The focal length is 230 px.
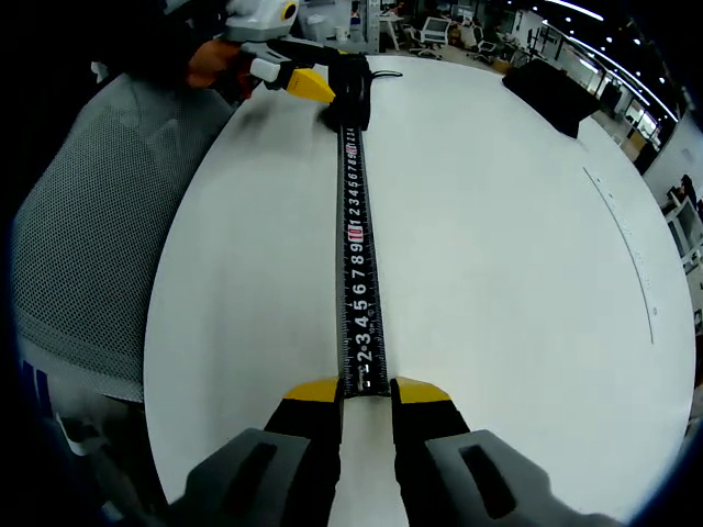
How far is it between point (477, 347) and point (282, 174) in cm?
21.8

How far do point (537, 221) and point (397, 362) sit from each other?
18.7 cm

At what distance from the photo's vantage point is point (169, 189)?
0.675ft

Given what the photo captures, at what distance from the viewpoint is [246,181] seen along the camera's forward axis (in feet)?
0.660

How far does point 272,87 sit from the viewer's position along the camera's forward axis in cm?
16.9

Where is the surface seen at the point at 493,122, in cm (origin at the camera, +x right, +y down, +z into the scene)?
(19.7, -21.6, 25.1)

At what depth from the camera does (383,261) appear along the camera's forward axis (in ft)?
0.524

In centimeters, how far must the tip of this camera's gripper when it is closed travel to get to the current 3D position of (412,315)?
4.7

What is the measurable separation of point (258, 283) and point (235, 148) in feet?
0.641

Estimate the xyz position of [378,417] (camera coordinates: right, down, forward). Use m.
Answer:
(0.011, 0.087, 0.116)

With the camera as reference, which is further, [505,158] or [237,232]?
[505,158]

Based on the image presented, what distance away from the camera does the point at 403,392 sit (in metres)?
0.088

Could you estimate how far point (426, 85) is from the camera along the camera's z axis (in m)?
0.303

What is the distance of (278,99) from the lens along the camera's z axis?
0.291m

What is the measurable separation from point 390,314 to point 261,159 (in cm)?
20.5

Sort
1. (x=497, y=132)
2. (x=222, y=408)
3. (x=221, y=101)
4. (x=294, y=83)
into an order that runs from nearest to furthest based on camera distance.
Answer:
(x=222, y=408)
(x=294, y=83)
(x=497, y=132)
(x=221, y=101)

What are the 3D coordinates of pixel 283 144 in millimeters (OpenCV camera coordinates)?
(-85, -139, 225)

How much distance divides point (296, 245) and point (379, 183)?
3.47 inches

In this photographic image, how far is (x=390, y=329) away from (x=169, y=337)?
0.573 feet

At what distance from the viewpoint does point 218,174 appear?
0.212 metres

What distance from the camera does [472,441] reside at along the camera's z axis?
0.048m

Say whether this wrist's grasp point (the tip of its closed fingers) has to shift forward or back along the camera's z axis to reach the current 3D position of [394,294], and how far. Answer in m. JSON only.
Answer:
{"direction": "forward", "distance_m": 0.024}

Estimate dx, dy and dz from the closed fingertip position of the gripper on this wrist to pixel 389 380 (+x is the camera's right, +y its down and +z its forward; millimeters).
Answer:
(13, 4, 1)

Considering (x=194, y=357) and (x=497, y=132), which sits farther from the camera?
(x=497, y=132)

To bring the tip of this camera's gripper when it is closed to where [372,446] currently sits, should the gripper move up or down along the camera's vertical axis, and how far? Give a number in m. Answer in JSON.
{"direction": "down", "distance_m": 0.043}

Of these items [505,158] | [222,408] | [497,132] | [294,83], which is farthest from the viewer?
[497,132]

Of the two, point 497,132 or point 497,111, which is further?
point 497,111
